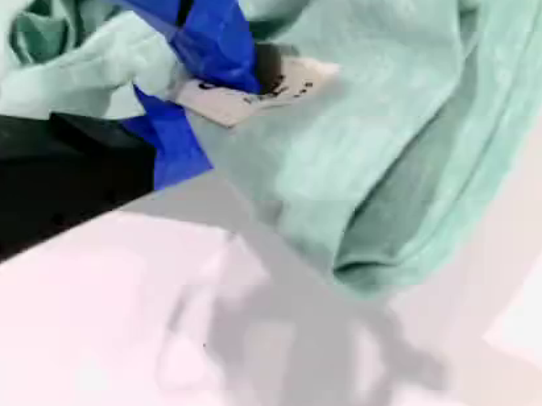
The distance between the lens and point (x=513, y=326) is 4.1 inches.
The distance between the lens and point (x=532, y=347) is 4.0 inches.
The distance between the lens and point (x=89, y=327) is 7.4 inches.
